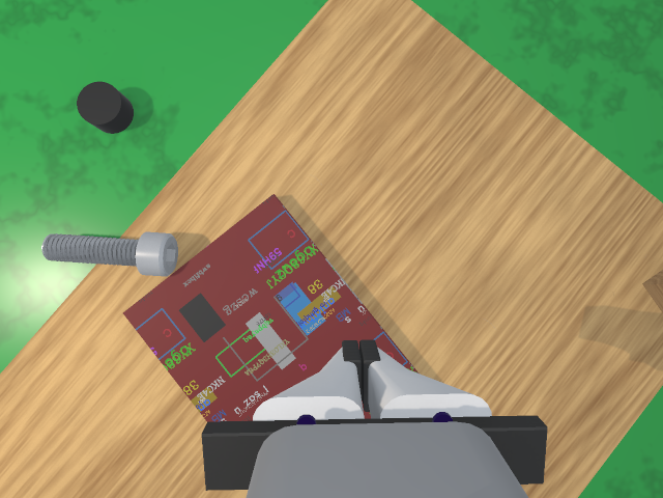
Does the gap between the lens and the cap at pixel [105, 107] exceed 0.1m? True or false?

True.

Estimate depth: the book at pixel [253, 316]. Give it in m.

Approx. 0.279m.

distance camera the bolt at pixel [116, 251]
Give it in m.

Approx. 0.269m.

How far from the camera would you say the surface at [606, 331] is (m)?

Approx. 0.296m.

